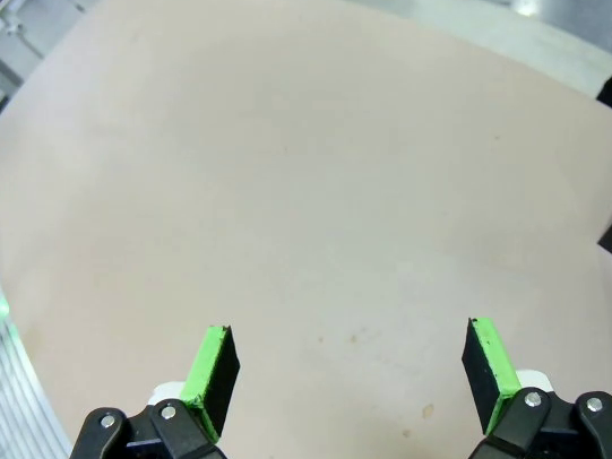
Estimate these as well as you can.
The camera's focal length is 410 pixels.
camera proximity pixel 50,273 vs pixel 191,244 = Pixel 191,244.
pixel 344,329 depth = 0.312 m.
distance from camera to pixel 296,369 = 0.311 m.
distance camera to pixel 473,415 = 0.255 m.
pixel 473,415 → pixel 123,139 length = 0.497 m.
